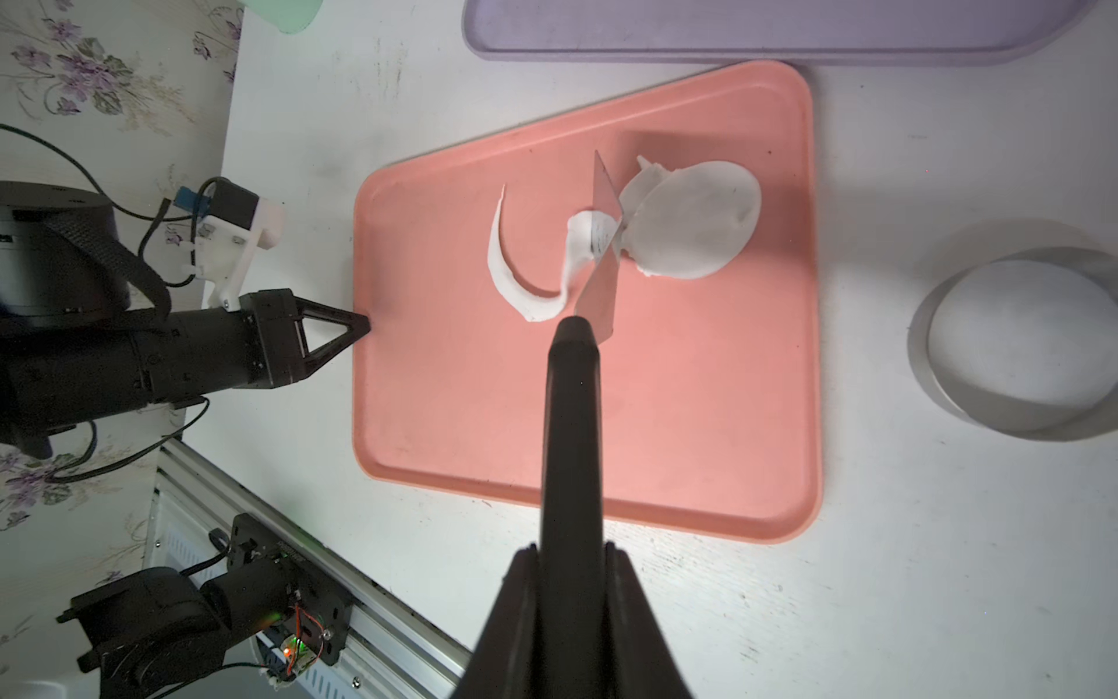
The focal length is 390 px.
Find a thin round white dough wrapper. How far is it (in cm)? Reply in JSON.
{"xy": [693, 224], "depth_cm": 25.9}
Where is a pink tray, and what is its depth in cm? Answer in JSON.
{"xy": [712, 348], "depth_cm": 25.3}
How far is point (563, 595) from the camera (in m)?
0.07
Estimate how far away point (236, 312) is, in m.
0.29
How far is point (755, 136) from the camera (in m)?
0.25
